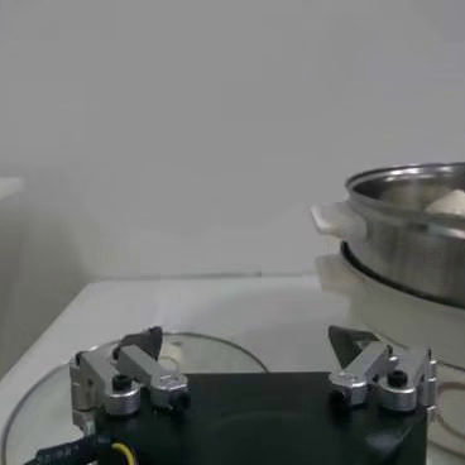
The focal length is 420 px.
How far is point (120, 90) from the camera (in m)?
0.69
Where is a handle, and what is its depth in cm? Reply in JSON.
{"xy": [340, 223], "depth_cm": 39.1}
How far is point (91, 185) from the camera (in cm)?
73.9
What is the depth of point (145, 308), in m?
0.67
